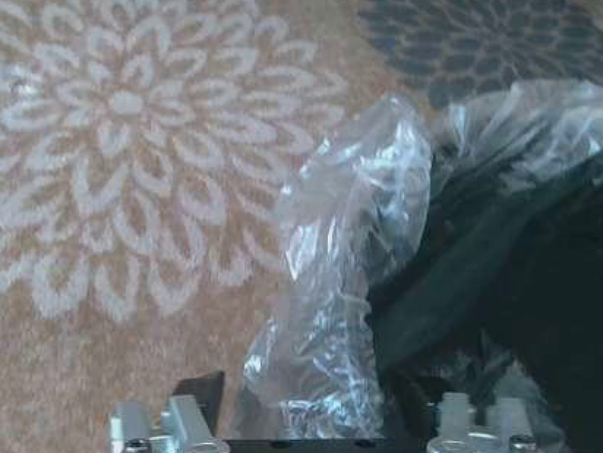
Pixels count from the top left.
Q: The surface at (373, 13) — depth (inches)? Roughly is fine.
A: 29
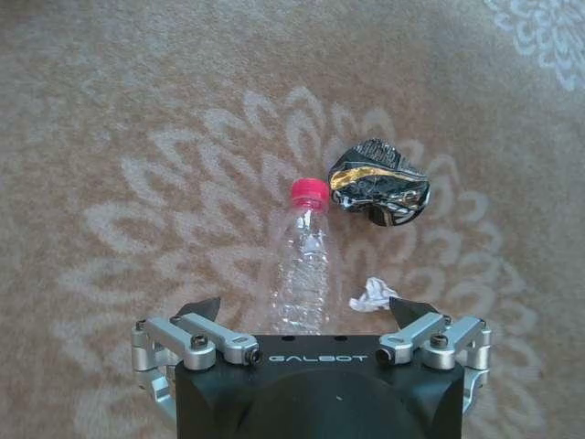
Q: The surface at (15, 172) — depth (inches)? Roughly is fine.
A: 10
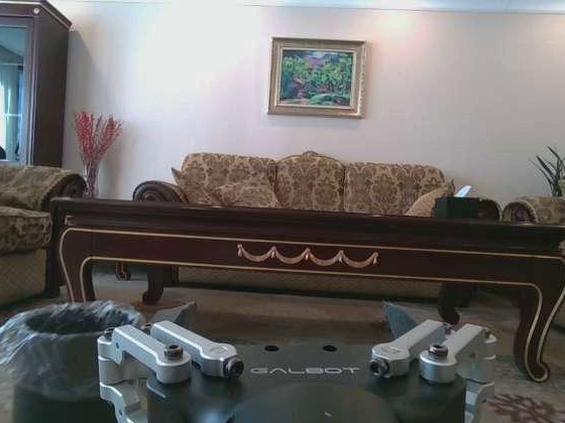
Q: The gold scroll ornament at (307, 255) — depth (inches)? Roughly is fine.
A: 53
